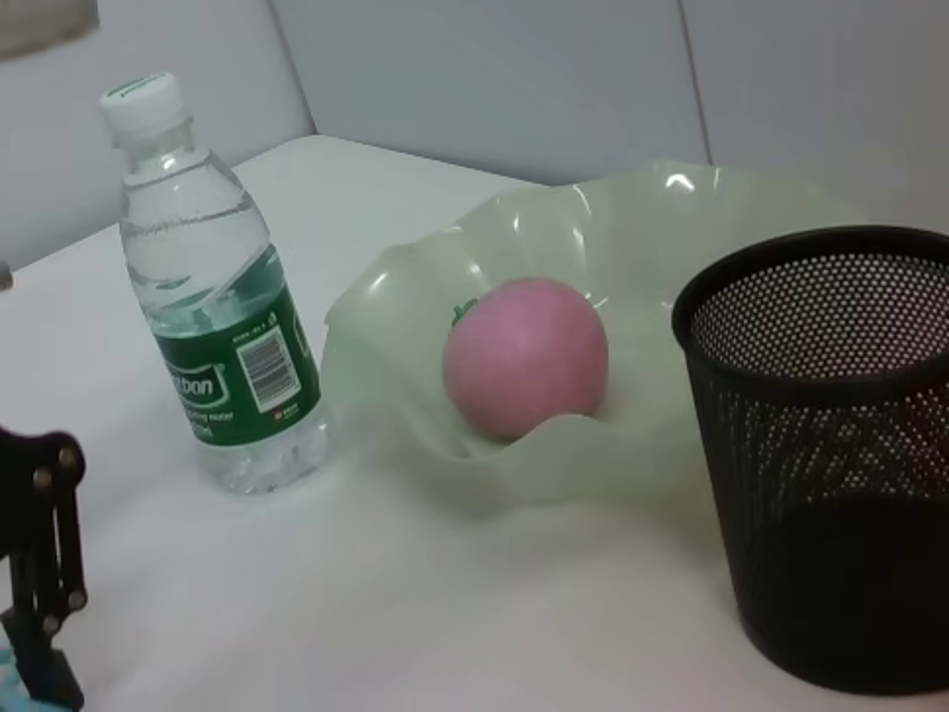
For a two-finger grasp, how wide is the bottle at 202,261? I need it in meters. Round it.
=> Best guess: 0.06 m.
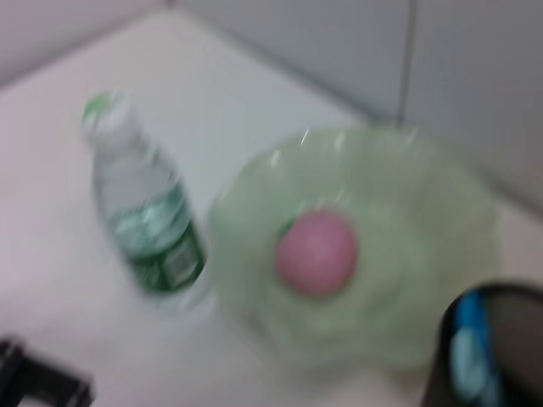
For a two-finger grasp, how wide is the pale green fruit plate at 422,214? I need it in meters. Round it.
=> Best guess: 0.21 m.
